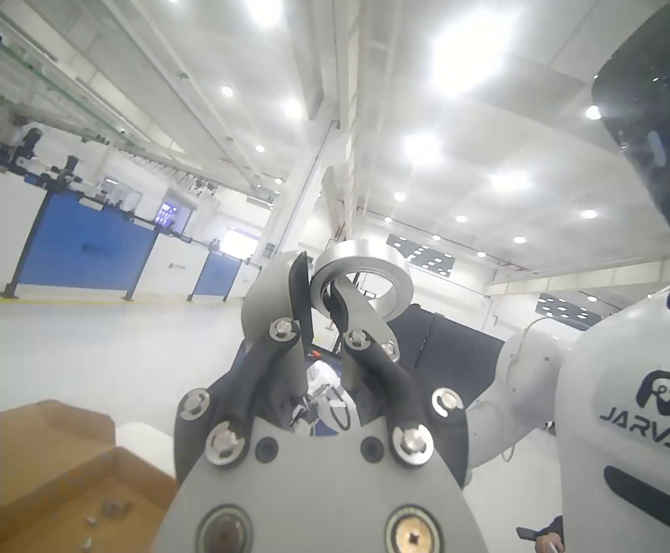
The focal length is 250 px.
> how far is the point at column 290, row 283 from the point at column 136, row 82 in real life
[m]
6.22 m
> Tell me how far into the scene the point at column 359, row 132 sits, measured from the camera. [m]
3.56 m
> Can you tell how far the point at column 231, row 18 is from the camera in m?
2.41 m
> Please identify which of the point at column 167, row 85 and the point at column 290, row 283 is nearest the camera.
the point at column 290, row 283
> Length of the straight line joining the point at column 388, row 255 and the point at column 231, row 18 in m?
3.67 m
> How far into the scene is the point at column 168, row 74, counting from the camera in m?
3.55 m
